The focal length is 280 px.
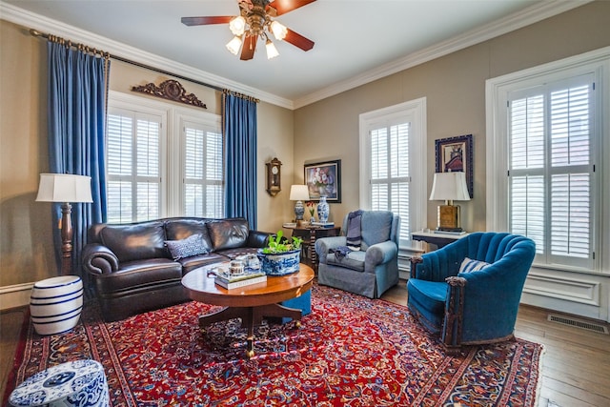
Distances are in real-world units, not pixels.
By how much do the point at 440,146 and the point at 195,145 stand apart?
3521 millimetres

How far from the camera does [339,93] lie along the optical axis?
4.85 metres

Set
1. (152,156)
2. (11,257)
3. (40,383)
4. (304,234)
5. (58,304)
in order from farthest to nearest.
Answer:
(304,234)
(152,156)
(11,257)
(58,304)
(40,383)

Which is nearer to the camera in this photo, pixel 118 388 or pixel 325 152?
pixel 118 388

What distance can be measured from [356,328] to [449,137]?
2.62 m

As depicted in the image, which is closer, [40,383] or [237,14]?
[40,383]

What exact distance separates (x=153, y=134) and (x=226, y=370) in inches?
131

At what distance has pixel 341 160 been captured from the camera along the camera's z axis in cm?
482

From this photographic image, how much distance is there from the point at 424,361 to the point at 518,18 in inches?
139

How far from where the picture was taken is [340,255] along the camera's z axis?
11.6 feet

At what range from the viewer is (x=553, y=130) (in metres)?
2.85

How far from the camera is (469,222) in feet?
11.1

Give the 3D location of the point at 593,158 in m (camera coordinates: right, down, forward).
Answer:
(2.71, -0.42, 2.64)

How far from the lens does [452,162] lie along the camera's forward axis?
3545 mm

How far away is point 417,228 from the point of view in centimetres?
389

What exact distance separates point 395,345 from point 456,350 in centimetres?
43

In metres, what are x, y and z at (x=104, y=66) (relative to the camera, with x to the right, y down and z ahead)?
(-2.45, -1.68, 3.44)

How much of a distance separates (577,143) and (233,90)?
4531mm

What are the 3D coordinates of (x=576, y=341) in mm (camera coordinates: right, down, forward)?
(2171, 1106, 2252)

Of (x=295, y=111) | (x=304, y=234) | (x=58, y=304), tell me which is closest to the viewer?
(x=58, y=304)

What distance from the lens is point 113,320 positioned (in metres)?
2.71

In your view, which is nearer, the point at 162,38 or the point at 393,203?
the point at 162,38

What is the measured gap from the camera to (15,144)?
9.71 feet
